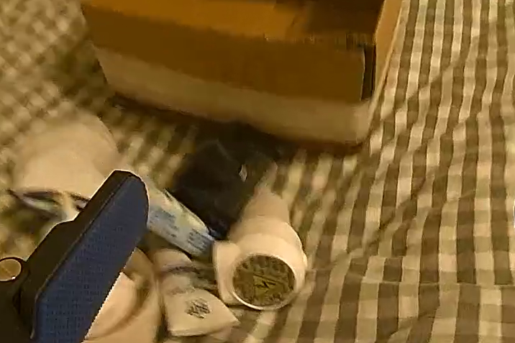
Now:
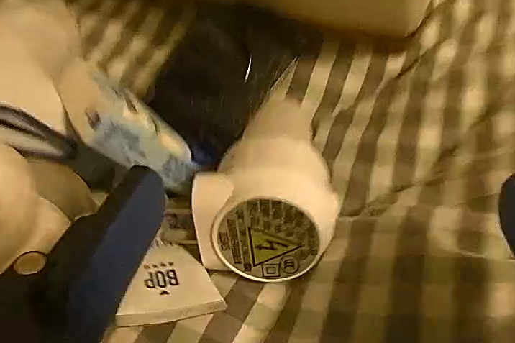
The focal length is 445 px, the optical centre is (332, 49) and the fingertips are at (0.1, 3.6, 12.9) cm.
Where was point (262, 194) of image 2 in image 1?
[258, 252]
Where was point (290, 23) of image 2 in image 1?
[271, 137]
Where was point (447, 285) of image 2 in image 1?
[374, 300]
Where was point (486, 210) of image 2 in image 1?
[404, 255]
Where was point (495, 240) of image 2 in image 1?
[408, 272]
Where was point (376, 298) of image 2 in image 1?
[331, 311]
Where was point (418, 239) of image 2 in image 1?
[359, 275]
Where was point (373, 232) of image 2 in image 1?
[330, 274]
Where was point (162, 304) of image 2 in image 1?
[198, 323]
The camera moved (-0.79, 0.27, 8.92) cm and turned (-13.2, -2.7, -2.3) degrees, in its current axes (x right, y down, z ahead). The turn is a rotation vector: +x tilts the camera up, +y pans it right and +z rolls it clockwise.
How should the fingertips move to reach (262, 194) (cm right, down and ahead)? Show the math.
Match in image 1: (258, 252)
Lens distortion: too large to triangulate
Depth ≈ 14.3 cm
Right of the camera ≈ -2.4 cm
Down from the camera ≈ 4.9 cm
Offset = (right, down, depth) - fingertips = (-2.4, 4.9, 14.3) - (0.1, 3.6, 12.9) = (-2.5, 1.3, 1.4) cm
Between the fingers? maybe
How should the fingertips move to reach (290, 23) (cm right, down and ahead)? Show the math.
Match in image 1: (271, 137)
Lens distortion: small
Corrected for the turn = (271, 137) rotated by (13.2, 2.7, 2.3) degrees = (292, 31)
Parallax in y = 31 - 23 = 8 px, too small to triangulate
Depth ≈ 23.7 cm
Right of the camera = (x - centre x) · depth / focal length = (290 - 332) · 23.7 / 445 = -2.2 cm
Down from the camera = (y - centre y) · depth / focal length = (23 - 49) · 23.7 / 445 = -1.4 cm
Offset = (right, down, depth) - fingertips = (-2.2, -1.4, 23.7) - (0.1, 3.6, 12.9) = (-2.3, -5.0, 10.8) cm
Between the fingers? no
